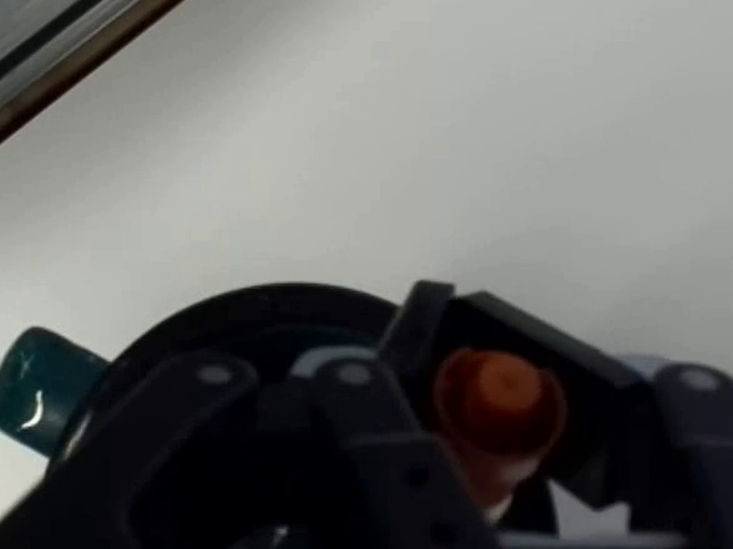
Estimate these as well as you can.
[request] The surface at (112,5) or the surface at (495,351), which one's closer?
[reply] the surface at (495,351)
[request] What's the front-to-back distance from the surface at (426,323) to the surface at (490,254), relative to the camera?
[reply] 14.5 cm
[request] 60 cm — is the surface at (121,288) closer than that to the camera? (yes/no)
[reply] yes
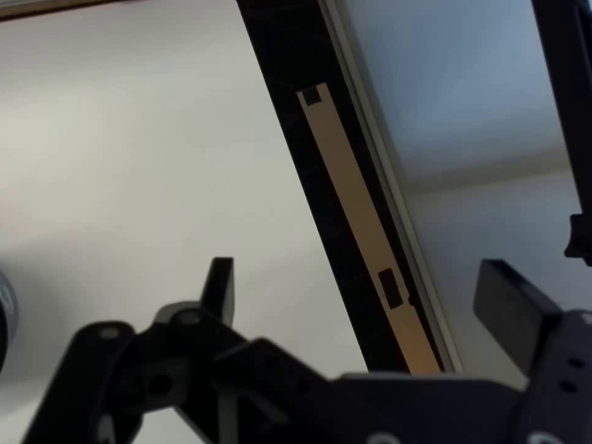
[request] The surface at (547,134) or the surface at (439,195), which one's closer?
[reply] the surface at (547,134)
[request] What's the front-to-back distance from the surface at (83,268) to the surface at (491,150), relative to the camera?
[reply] 70.3 cm
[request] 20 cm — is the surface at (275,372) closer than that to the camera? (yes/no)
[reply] yes
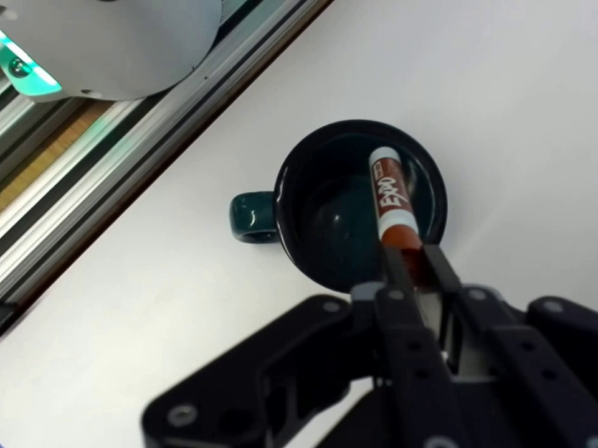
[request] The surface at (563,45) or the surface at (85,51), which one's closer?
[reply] the surface at (85,51)
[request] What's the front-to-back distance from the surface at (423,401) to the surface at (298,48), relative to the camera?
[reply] 30.2 cm
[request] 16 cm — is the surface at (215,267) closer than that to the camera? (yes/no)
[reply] no
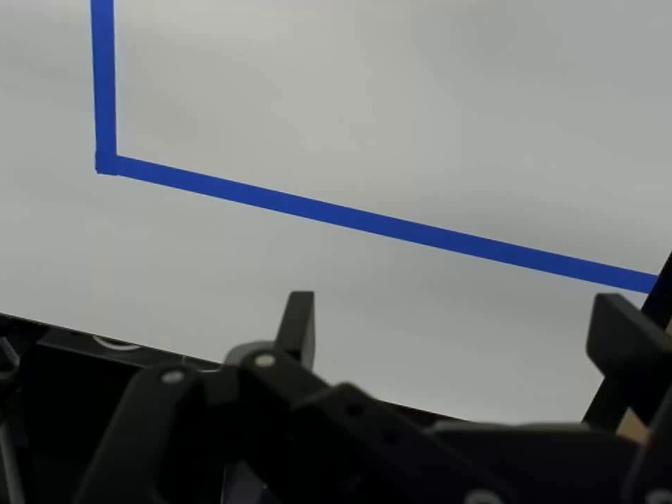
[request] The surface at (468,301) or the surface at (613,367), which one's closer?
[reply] the surface at (613,367)
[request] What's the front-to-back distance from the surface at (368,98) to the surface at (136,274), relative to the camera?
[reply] 13.9 cm
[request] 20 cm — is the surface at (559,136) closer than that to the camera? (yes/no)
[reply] no
